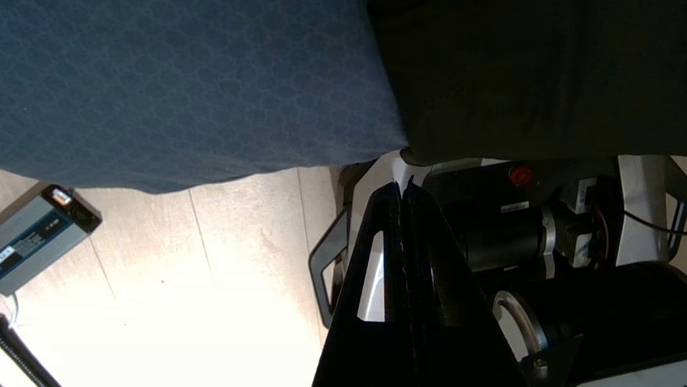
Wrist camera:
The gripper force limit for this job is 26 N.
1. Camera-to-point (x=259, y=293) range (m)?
approx. 0.864 m
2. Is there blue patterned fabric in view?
Yes, there is.
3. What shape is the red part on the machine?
The red part is round.
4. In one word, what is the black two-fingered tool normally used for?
Gripping
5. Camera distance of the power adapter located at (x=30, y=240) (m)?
approx. 0.721 m
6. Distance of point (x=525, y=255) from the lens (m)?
approx. 0.603 m
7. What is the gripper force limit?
26 N
